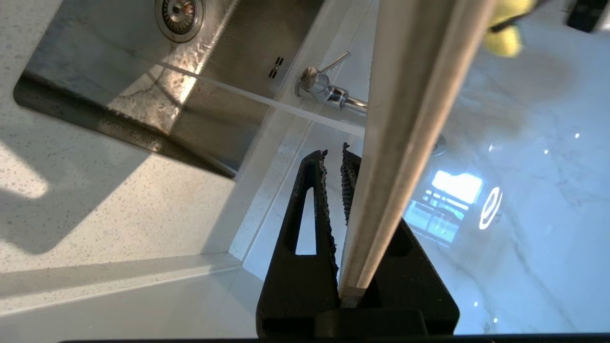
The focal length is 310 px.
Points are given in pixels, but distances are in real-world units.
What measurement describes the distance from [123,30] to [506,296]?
0.769m

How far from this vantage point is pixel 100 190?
32.3 centimetres

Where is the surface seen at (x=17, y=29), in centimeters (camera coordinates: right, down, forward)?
(-21.8, -10.9, 23.4)

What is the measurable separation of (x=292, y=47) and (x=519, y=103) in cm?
46.2

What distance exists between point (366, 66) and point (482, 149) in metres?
0.297

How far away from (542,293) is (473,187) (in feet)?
0.667

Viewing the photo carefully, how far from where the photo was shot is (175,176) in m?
0.410

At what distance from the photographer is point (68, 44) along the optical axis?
0.423m

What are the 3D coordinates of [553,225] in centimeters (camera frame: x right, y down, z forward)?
(43.4, 9.2, 53.4)

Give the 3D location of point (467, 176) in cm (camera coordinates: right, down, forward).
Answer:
(31.3, 0.6, 59.4)

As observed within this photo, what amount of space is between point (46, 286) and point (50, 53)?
30.5 cm

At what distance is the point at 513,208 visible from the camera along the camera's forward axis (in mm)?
556

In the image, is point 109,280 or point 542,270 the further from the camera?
point 542,270

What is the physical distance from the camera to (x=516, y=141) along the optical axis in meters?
0.588

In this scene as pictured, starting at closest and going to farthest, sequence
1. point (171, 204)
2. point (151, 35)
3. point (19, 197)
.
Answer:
1. point (19, 197)
2. point (171, 204)
3. point (151, 35)

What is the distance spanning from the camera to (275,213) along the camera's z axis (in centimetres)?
63.6

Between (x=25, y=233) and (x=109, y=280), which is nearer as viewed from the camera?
(x=25, y=233)

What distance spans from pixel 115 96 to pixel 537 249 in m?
0.764

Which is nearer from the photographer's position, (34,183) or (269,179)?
(34,183)

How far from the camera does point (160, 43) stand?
538 millimetres

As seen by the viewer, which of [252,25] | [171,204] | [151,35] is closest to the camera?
[171,204]

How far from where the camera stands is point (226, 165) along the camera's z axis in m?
0.569

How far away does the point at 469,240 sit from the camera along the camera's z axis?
22.00 inches
